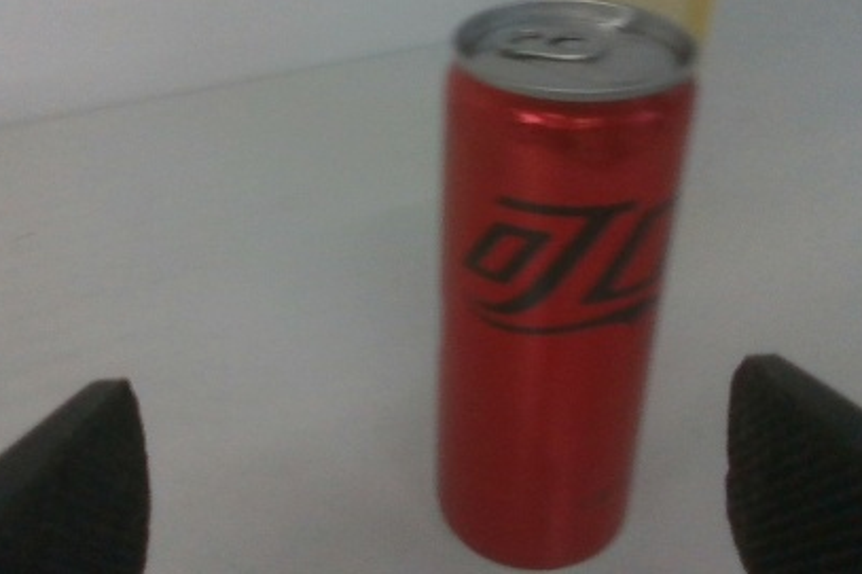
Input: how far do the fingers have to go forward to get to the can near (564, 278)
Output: 9.6 cm
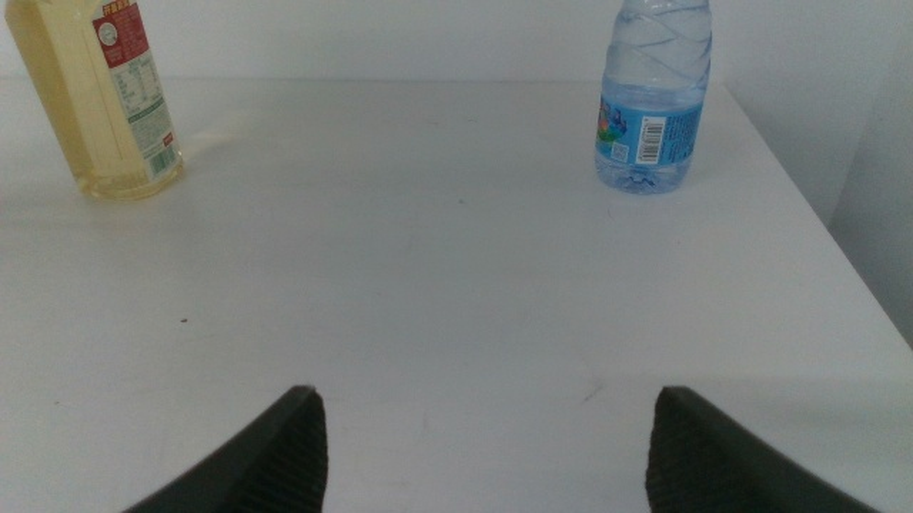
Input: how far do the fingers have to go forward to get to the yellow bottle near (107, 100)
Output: 31.1 cm
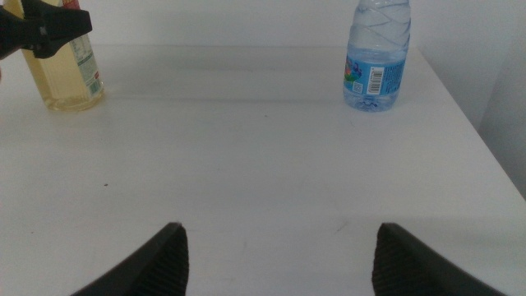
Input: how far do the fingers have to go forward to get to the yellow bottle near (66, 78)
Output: 32.0 cm
